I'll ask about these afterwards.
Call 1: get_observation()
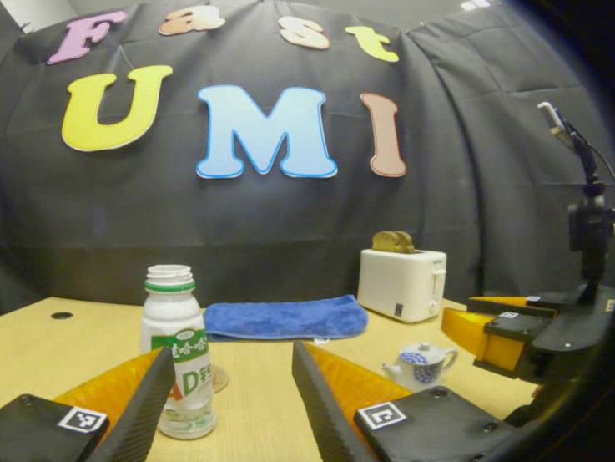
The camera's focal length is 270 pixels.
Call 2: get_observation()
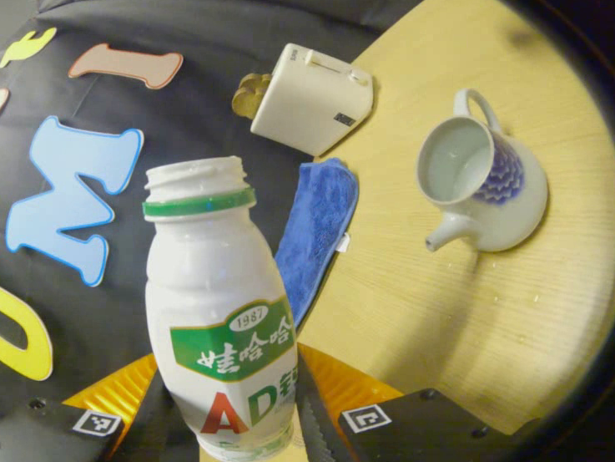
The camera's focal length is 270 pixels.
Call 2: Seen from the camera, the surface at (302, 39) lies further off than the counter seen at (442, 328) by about 31.6 centimeters.
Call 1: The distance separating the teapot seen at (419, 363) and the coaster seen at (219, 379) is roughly 25.1 centimeters.
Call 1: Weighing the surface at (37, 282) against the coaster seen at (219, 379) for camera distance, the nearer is the coaster seen at (219, 379).
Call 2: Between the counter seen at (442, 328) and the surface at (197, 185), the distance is 19.3 centimeters.
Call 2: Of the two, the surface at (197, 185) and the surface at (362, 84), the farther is the surface at (362, 84).
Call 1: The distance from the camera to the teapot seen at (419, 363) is 23.8 centimeters.
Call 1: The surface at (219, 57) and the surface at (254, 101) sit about 20.6 centimeters from each other.
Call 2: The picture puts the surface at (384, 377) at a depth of 19.0 centimeters.
